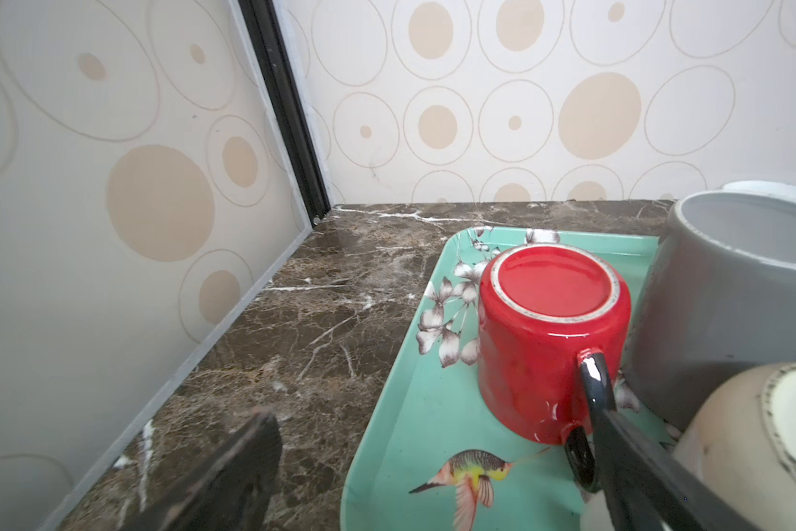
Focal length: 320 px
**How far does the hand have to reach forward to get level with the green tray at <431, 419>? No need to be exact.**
About 83mm, forward only.

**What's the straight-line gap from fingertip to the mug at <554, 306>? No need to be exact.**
About 100mm from the mug at <554, 306>.

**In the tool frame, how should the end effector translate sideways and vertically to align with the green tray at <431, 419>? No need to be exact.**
The gripper should go 3mm left and 103mm down.

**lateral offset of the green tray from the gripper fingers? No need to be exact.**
About 3mm left, I think.

